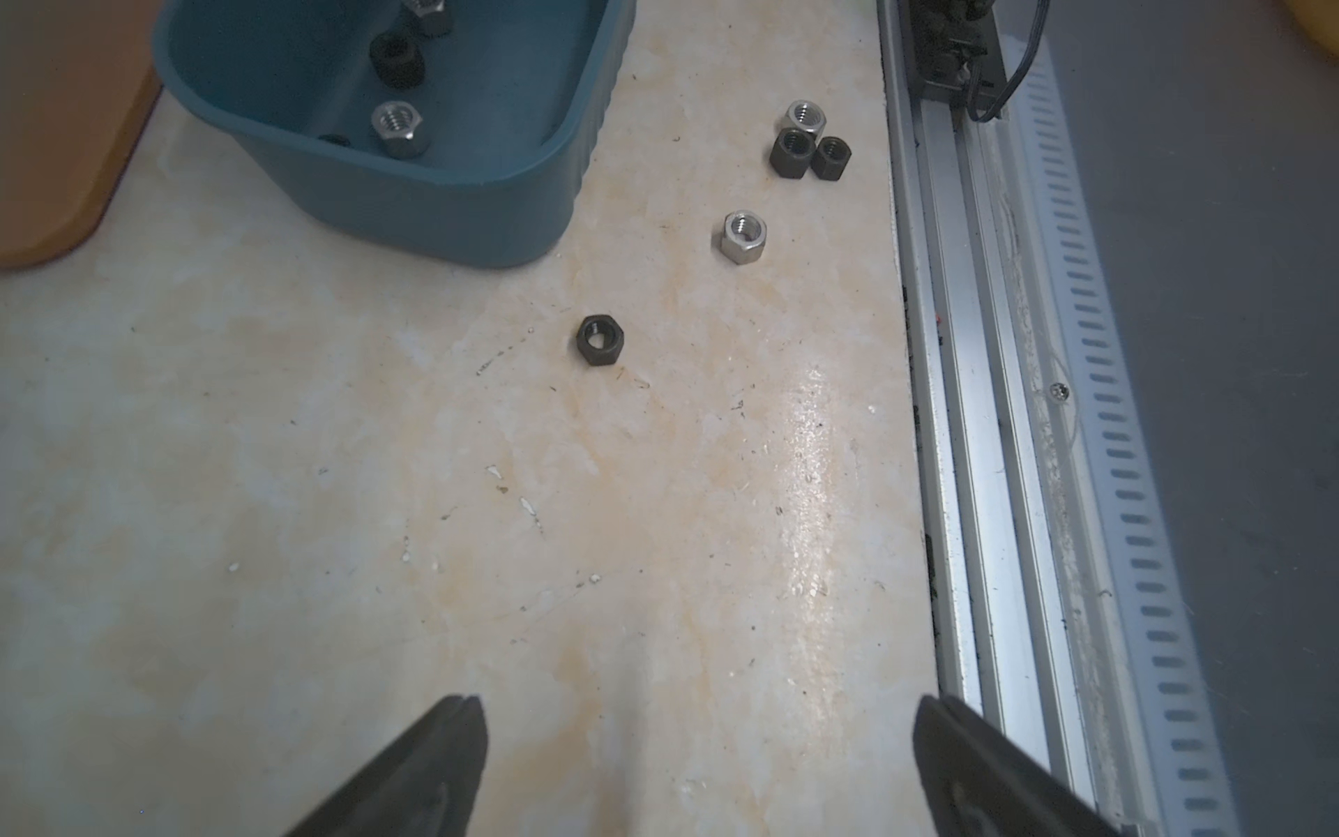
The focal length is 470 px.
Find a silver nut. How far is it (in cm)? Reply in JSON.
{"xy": [744, 235], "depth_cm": 26.2}
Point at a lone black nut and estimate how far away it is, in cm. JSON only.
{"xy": [601, 343], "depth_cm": 23.2}
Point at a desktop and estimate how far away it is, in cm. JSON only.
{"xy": [364, 507], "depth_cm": 19.5}
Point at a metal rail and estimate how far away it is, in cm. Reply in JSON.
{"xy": [964, 434], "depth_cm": 24.5}
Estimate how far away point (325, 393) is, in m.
0.207
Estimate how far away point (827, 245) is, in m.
0.271
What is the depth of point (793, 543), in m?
0.217
